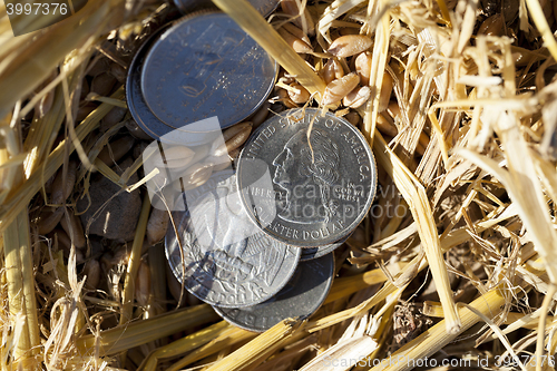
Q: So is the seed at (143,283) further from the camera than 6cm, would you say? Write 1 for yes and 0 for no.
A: 1
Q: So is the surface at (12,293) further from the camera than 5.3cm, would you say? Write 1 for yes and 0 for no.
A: 1
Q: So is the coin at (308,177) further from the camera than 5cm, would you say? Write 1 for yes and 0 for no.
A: 1
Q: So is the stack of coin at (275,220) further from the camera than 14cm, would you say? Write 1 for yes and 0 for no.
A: 0
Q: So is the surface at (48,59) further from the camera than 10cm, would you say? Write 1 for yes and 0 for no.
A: 0
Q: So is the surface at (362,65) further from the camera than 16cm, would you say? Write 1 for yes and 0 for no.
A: 0
